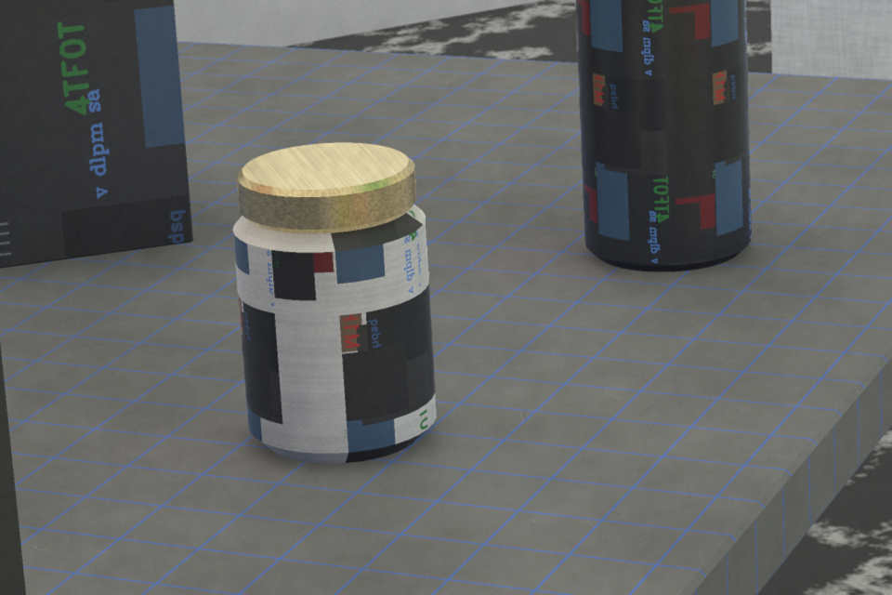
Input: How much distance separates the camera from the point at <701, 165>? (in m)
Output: 1.23
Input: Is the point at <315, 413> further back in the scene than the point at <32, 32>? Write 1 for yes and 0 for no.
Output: 0
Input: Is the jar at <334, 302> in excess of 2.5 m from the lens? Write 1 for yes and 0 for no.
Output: 0
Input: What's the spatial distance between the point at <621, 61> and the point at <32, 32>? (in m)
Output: 0.24
